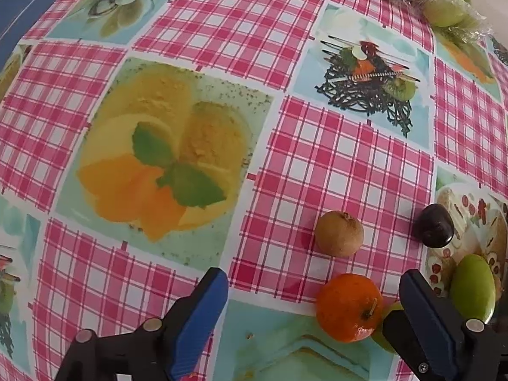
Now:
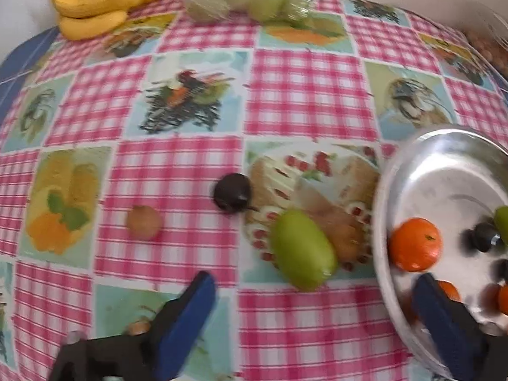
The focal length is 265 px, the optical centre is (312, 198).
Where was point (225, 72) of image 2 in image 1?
[411, 69]
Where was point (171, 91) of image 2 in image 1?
[355, 60]
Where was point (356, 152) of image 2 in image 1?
[499, 207]
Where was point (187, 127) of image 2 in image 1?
[380, 118]
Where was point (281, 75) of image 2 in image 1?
[456, 100]
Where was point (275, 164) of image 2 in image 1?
[455, 200]
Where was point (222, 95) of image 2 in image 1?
[412, 96]
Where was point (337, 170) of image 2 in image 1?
[489, 221]
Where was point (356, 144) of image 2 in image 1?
[500, 199]
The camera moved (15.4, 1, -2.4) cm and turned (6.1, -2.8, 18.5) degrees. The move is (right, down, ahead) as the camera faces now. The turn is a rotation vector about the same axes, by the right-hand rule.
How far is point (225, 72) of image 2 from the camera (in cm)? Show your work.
Same point in image 1: (411, 69)
Lens distortion: too large to triangulate
Depth: about 24.3 cm
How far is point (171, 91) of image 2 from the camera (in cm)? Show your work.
Same point in image 1: (355, 60)
Lens distortion: too large to triangulate
Depth: about 22.5 cm
